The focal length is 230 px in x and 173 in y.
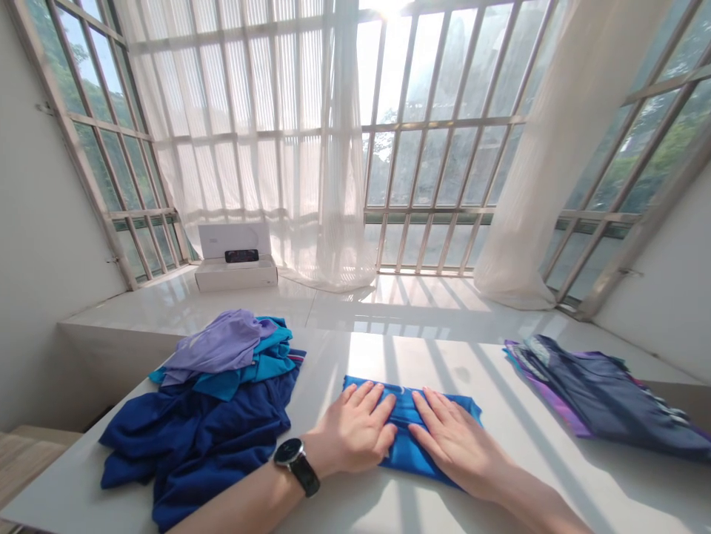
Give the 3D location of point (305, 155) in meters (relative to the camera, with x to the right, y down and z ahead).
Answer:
(-0.211, -0.631, 0.959)

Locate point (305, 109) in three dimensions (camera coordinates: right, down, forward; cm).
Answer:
(-19.2, -81.1, 87.1)

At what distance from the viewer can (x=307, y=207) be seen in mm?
1035

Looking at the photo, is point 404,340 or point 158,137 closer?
point 404,340

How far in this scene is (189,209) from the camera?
104.4 centimetres

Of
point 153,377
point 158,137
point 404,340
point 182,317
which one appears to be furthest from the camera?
point 182,317

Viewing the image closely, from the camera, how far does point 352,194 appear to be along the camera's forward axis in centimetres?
101.5

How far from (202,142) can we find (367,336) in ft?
4.04

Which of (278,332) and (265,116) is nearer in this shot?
(278,332)

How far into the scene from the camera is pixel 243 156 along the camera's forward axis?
0.94 metres

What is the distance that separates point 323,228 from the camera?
42.40 inches

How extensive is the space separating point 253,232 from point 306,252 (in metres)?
0.30

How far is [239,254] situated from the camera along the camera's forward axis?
3.547ft

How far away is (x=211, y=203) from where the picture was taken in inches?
41.45

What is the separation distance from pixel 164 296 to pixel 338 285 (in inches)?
37.88

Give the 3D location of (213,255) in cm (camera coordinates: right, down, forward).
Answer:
(-71.1, -8.0, 104.6)

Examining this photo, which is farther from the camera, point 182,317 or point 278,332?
point 182,317

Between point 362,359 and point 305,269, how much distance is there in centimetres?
71.6

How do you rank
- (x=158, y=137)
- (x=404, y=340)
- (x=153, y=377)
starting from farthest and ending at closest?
(x=158, y=137)
(x=404, y=340)
(x=153, y=377)

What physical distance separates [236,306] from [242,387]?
1.31 metres

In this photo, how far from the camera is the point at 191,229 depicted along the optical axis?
3.561 feet

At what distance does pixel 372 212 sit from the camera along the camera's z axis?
3.737 ft

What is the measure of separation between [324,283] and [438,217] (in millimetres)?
664
